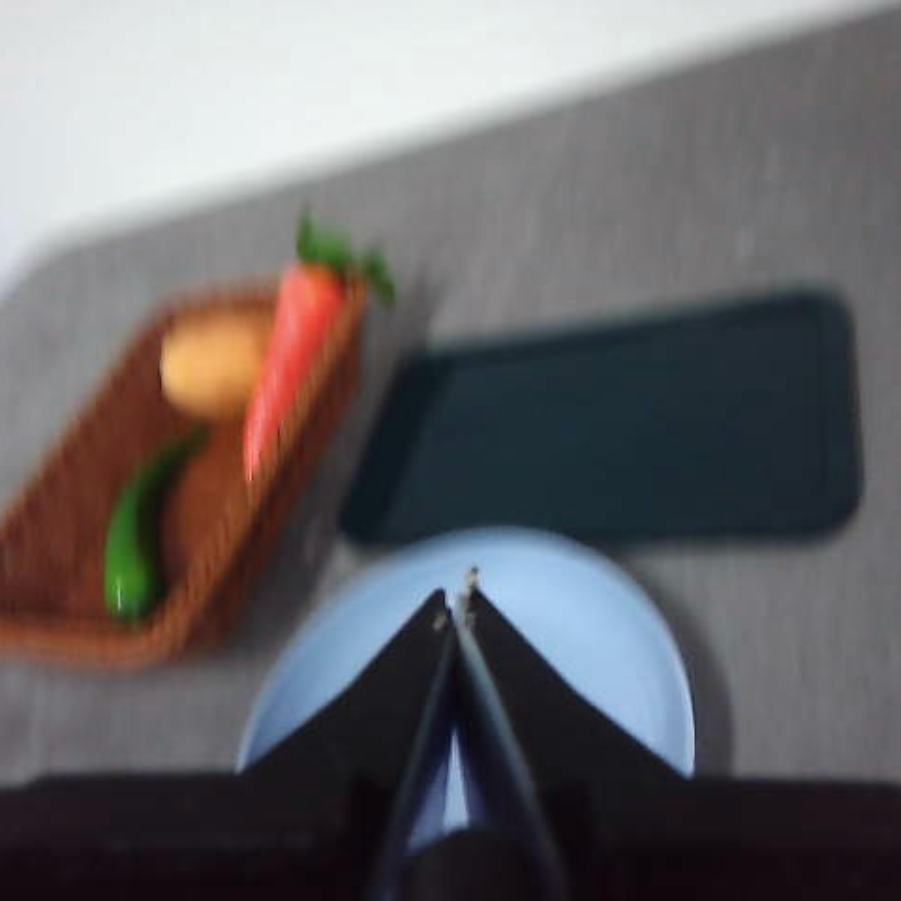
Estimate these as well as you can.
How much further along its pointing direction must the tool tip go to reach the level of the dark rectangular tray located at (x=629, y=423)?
Roughly 31 centimeters
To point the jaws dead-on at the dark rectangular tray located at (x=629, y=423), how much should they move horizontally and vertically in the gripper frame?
Right 9 centimeters and down 8 centimeters
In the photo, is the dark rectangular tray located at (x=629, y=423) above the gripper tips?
Yes
